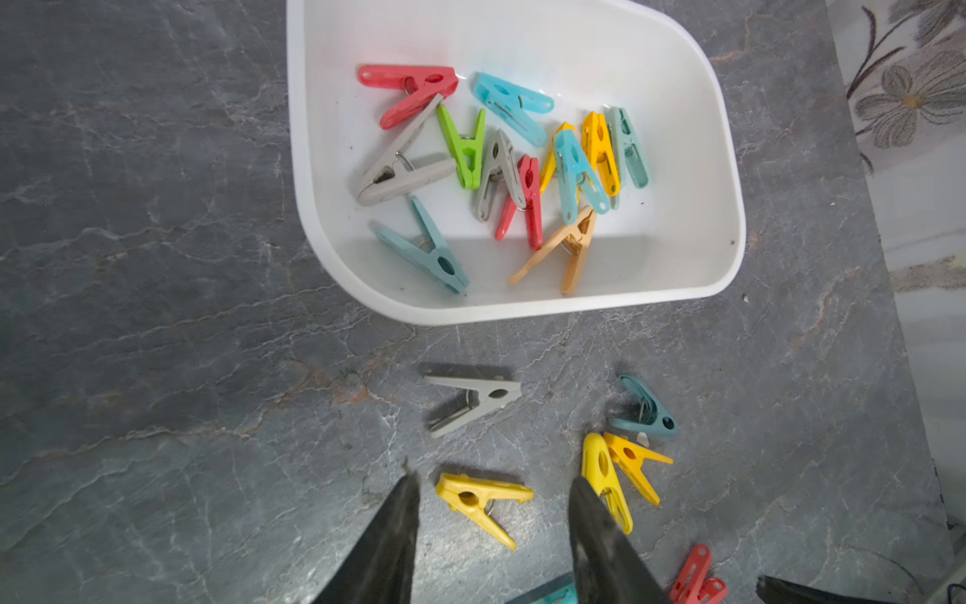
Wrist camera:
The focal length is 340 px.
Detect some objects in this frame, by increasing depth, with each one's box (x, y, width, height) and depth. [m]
1. yellow clothespin: [436, 474, 98, 77]; 0.182 m
2. gray clothespin: [356, 94, 101, 112]; 0.183 m
3. gray clothespin: [424, 375, 98, 62]; 0.185 m
4. red clothespin: [357, 65, 102, 65]; 0.192 m
5. light blue clothespin: [376, 196, 93, 98]; 0.192 m
6. gray clothespin: [474, 129, 53, 93]; 0.200 m
7. yellow clothespin: [582, 433, 51, 101]; 0.204 m
8. green clothespin: [437, 104, 49, 86]; 0.205 m
9. light blue clothespin: [554, 129, 56, 95]; 0.212 m
10. light blue clothespin: [473, 73, 81, 74]; 0.212 m
11. red clothespin: [496, 155, 47, 95]; 0.214 m
12. yellow clothespin: [509, 205, 88, 90]; 0.219 m
13. yellow clothespin: [603, 433, 71, 73]; 0.221 m
14. teal clothespin: [608, 374, 71, 63]; 0.227 m
15. white plastic bin: [287, 0, 459, 325]; 0.230 m
16. yellow clothespin: [581, 112, 40, 85]; 0.238 m
17. teal clothespin: [606, 107, 43, 102]; 0.257 m

